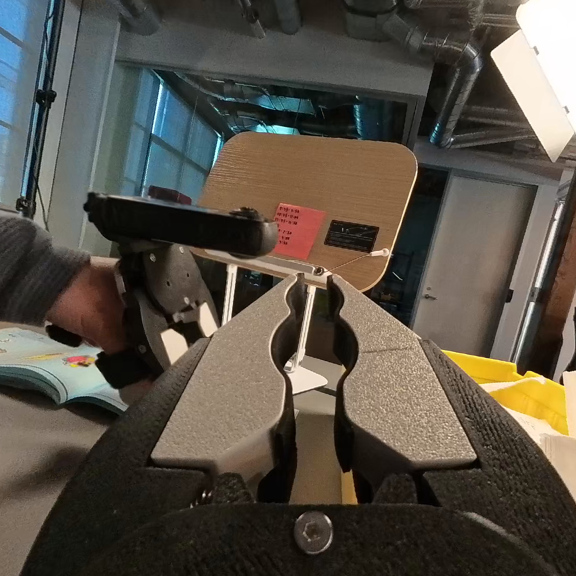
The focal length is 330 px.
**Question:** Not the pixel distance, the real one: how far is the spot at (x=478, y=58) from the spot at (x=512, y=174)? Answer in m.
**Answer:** 1.67

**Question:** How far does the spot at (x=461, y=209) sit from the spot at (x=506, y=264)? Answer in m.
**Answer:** 0.82

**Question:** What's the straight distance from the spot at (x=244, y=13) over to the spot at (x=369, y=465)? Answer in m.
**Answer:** 3.48

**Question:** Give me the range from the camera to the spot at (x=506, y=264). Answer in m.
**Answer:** 3.60

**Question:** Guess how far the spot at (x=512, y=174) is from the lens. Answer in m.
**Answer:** 3.52

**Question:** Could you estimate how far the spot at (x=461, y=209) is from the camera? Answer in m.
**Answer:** 3.78

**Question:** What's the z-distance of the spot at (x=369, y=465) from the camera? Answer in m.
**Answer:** 0.07

